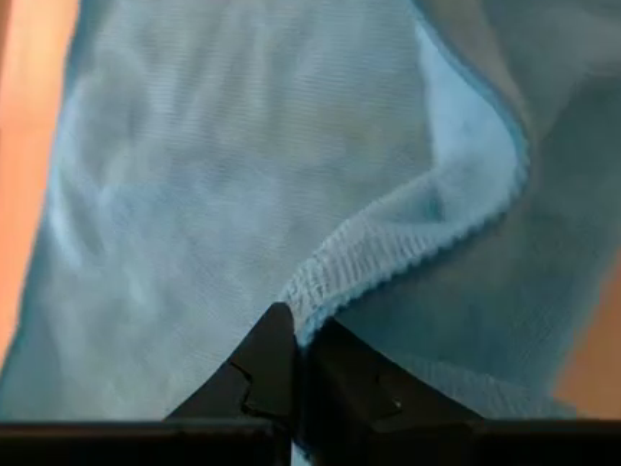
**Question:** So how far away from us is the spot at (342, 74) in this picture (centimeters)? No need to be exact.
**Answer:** Its depth is about 18cm.

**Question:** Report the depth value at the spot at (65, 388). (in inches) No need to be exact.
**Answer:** That's 8in.

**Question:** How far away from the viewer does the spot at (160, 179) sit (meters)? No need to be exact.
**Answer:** The camera is 0.19m from the spot at (160, 179).

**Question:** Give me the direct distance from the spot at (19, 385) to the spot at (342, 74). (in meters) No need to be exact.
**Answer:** Straight line: 0.20m.

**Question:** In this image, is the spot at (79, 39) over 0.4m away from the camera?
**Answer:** nope

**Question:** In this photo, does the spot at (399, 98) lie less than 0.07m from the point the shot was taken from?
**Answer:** nope

